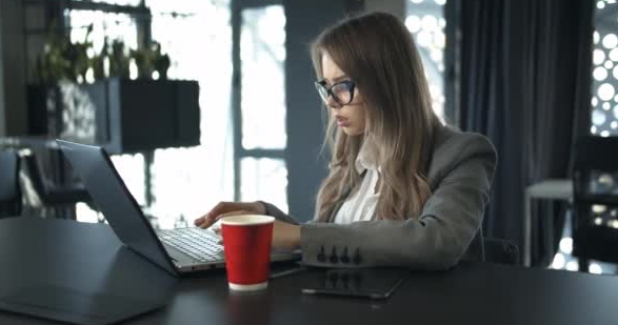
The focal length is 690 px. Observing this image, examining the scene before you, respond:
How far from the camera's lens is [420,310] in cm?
92

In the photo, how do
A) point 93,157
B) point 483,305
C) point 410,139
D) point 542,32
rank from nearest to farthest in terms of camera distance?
1. point 483,305
2. point 93,157
3. point 410,139
4. point 542,32

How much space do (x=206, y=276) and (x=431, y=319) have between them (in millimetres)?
410

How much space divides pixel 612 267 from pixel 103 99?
3173mm

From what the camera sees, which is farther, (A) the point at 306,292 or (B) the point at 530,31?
(B) the point at 530,31

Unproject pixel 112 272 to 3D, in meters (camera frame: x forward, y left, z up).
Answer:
(1.16, 0.33, -0.19)

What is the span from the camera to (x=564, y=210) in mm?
4111

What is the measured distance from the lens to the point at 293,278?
110 cm

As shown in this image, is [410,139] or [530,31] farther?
[530,31]

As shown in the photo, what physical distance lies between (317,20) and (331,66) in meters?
2.54

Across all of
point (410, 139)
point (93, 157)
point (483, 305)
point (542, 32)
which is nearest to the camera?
point (483, 305)

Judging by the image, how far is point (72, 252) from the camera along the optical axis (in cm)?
134

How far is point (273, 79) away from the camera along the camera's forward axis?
551 cm

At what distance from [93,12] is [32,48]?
0.54 metres

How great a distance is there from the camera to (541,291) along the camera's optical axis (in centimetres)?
101

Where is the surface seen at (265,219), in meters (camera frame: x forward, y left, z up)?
(1.03, 0.06, -0.08)

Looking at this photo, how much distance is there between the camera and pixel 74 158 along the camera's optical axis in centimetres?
127

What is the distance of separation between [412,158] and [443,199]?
0.19 metres

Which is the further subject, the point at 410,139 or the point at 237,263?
the point at 410,139

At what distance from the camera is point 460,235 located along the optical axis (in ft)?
3.90

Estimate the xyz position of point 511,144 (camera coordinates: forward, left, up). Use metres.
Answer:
(4.20, -1.23, 0.11)

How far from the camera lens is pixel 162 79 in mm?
4365

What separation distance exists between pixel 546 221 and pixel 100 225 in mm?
3201
